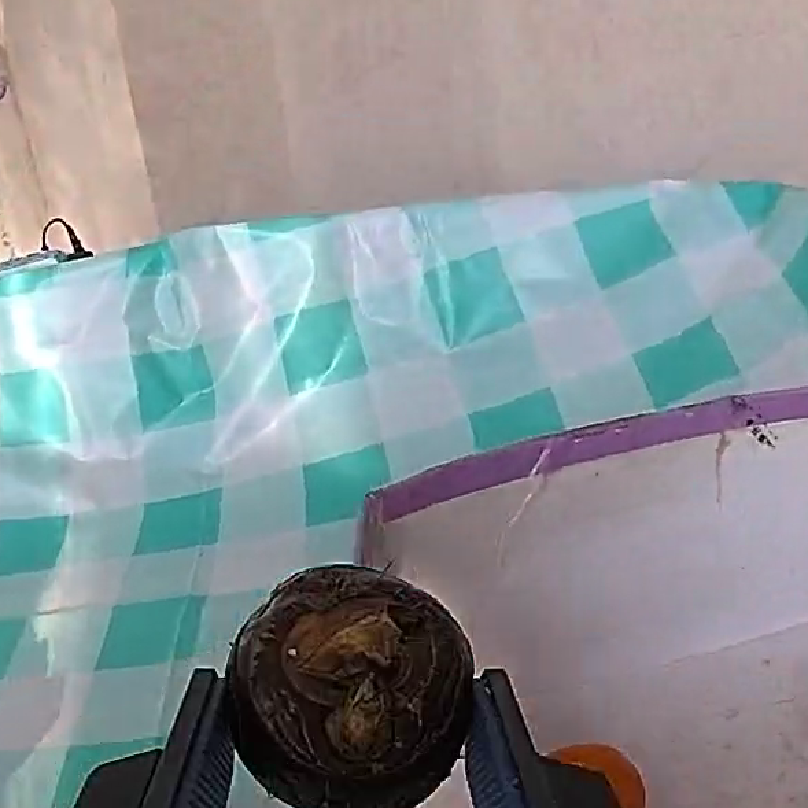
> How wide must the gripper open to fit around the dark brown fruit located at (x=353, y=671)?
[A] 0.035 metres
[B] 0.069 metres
[A]
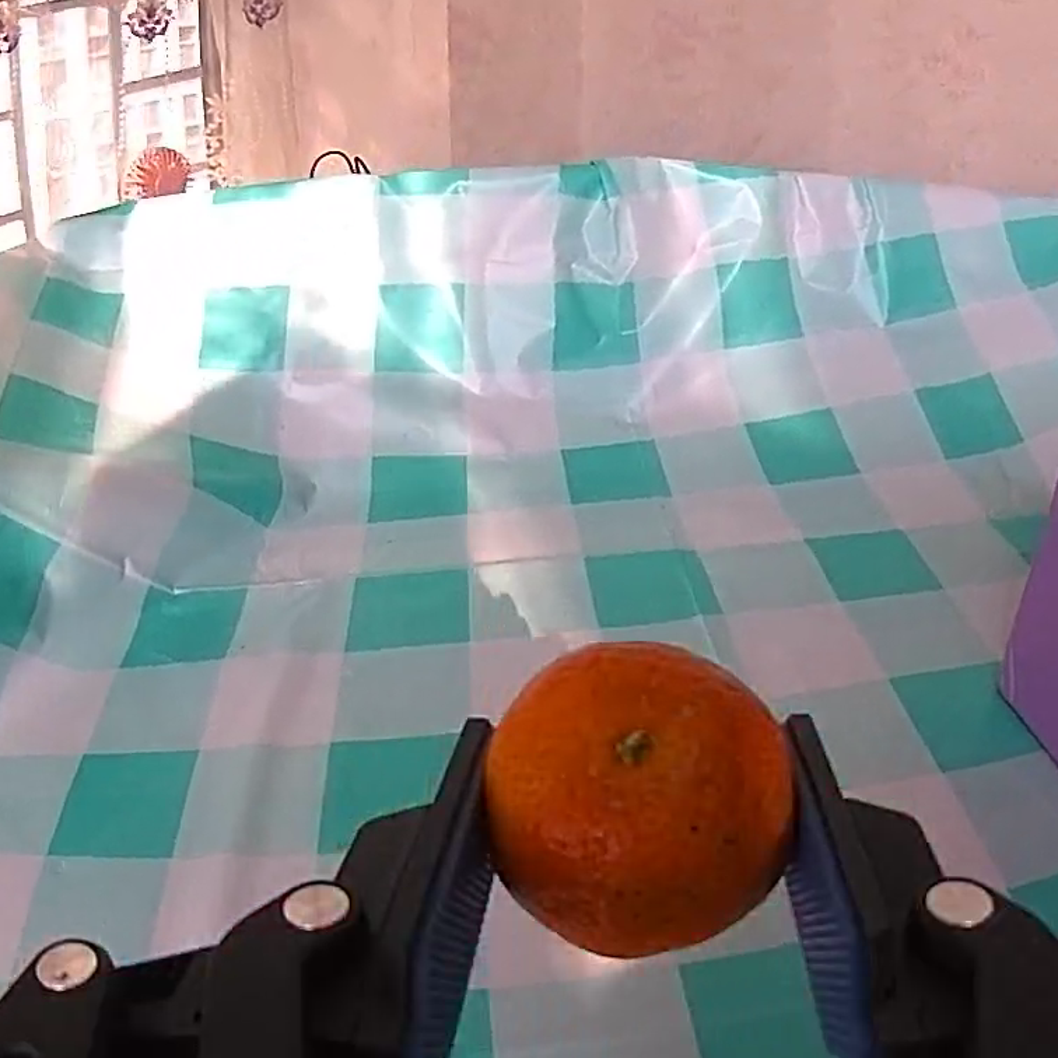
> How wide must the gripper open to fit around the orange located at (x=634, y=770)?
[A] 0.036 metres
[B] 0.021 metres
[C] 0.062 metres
[A]
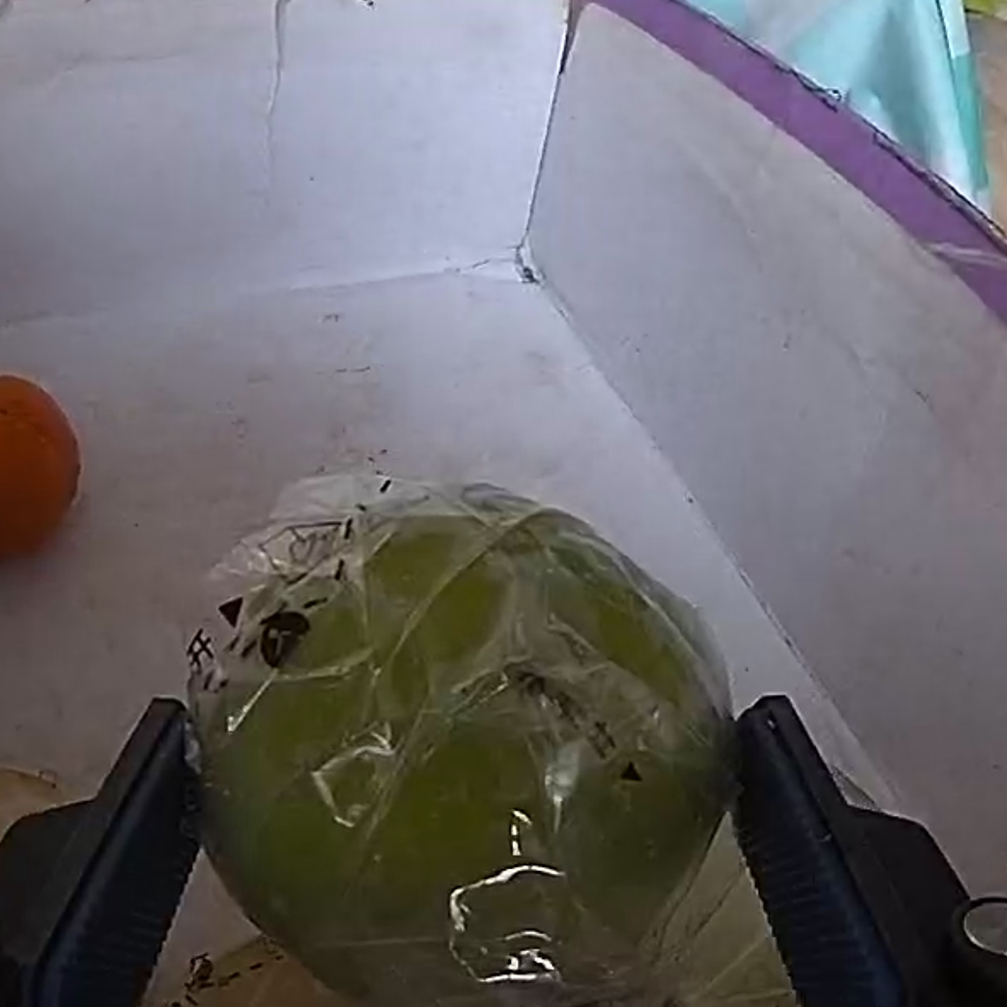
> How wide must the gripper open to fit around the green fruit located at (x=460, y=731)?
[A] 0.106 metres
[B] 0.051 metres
[B]
